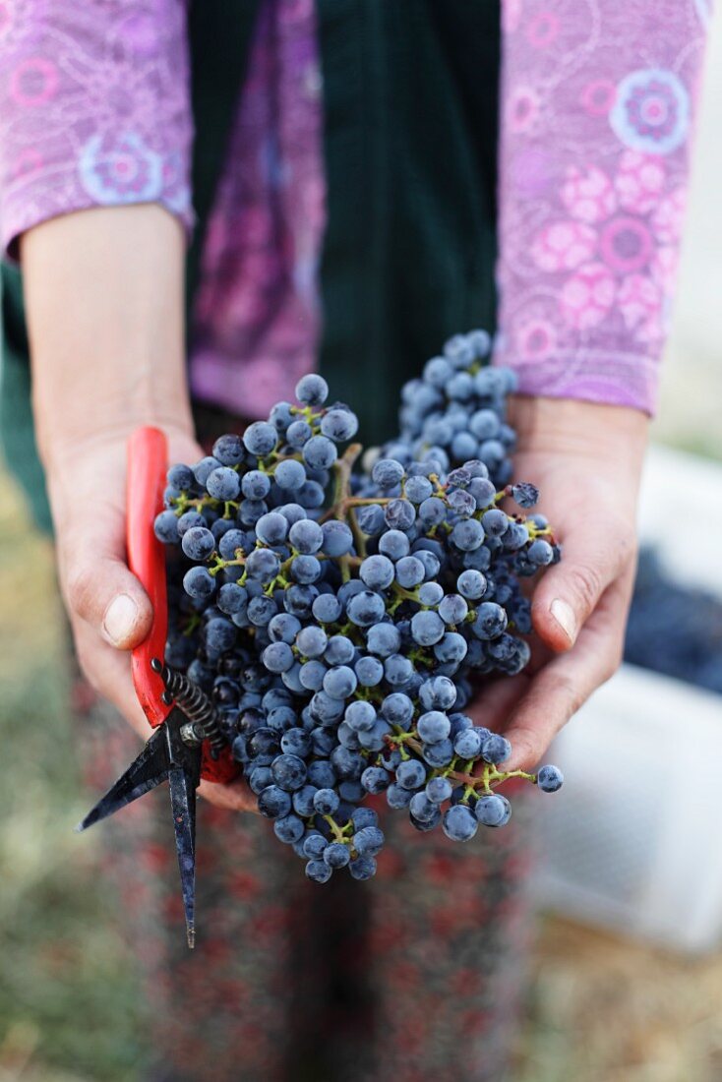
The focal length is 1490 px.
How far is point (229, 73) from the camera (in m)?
0.71
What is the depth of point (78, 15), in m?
0.64
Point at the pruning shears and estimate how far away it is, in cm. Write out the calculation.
Location: (158, 683)
Edge pixels: (141, 432), (189, 942)
Apparent size = sqrt((189 - 141)^2 + (942 - 432)^2) = 512 px
Physical size: about 19.1 cm
Depth = focal length * physical size / apparent size = 1490 * 19.1 / 512 = 55.6 cm
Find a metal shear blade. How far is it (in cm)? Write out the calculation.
Location: (182, 797)
Edge pixels: (156, 729), (189, 945)
Apparent size = sqrt((189 - 156)^2 + (945 - 729)^2) = 219 px
Physical size: about 8.0 cm
Depth = focal length * physical size / apparent size = 1490 * 8.0 / 219 = 54.4 cm
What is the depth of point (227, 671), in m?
0.57
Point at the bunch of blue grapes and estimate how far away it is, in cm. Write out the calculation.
Location: (359, 608)
Edge pixels: (342, 868), (429, 361)
Apparent size = sqrt((429 - 342)^2 + (868 - 361)^2) = 514 px
Physical size: about 19.1 cm
Depth = focal length * physical size / apparent size = 1490 * 19.1 / 514 = 55.4 cm
